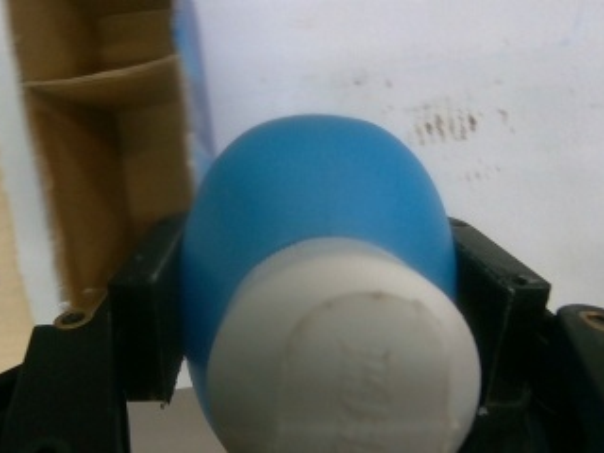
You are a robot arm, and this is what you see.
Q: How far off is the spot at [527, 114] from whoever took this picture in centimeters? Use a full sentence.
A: Measured from the camera, the spot at [527, 114] is 43.9 cm away.
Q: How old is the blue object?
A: I can't tell its age from the photo.
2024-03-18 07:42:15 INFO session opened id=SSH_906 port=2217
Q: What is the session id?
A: SSH_906
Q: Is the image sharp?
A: No, it looks somewhat soft and blurry.
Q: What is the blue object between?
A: It is held between the two black gripper jaws.
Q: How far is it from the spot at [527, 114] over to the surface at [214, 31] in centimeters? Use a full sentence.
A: The distance from the spot at [527, 114] to the surface at [214, 31] is 32.9 cm.
